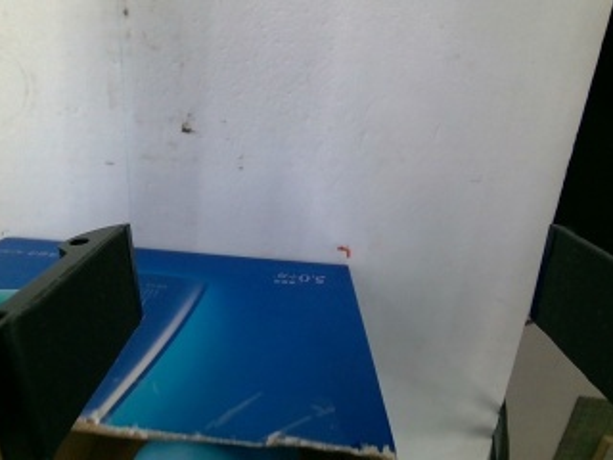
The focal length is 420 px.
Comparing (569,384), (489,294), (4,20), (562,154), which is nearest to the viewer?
(4,20)

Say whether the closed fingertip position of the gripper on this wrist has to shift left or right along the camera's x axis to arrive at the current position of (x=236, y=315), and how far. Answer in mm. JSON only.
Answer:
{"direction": "left", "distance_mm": 45}

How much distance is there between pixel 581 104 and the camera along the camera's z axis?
0.272 metres

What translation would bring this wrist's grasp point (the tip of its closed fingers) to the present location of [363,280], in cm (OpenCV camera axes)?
(3.3, 3.1, 19.2)

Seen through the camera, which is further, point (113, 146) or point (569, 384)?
point (569, 384)

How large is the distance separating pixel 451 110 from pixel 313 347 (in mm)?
177

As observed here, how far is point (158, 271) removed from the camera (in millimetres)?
258

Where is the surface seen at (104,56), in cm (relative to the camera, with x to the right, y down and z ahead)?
(-12.6, -10.8, 25.3)

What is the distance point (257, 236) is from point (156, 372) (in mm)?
136

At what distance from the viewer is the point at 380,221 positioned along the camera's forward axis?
29.1 centimetres

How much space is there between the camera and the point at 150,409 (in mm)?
151

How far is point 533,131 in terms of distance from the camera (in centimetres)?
27.6

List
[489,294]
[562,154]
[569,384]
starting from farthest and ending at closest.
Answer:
1. [569,384]
2. [489,294]
3. [562,154]

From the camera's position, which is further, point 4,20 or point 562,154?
point 562,154

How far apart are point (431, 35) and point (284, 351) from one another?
207 millimetres

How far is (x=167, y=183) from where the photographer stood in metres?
0.278

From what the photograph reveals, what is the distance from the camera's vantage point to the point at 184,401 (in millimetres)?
156

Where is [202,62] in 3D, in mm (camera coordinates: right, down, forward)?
(-65, -105, 256)

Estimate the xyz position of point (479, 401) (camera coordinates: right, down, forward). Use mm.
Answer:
(142, 140, 341)

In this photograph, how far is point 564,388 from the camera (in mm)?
1212

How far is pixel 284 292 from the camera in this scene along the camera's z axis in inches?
9.80

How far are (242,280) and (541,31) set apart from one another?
9.50 inches

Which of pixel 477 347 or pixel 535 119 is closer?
pixel 535 119

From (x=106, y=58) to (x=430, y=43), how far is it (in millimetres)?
202

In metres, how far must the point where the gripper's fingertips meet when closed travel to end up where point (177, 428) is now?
0.088

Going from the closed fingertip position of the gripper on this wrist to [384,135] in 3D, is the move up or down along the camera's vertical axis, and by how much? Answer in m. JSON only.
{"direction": "up", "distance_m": 0.069}

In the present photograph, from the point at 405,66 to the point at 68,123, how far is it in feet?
0.721
